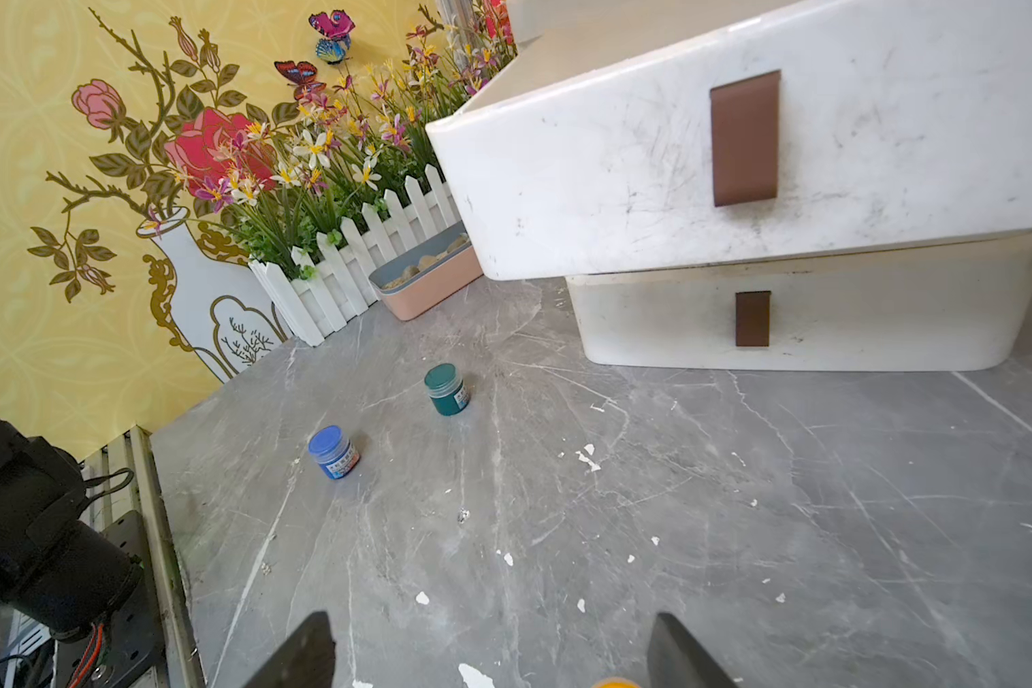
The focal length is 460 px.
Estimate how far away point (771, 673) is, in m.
0.208
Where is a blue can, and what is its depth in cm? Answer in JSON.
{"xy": [334, 452], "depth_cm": 38.3}
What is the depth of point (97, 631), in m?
0.336
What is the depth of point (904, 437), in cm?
27.0
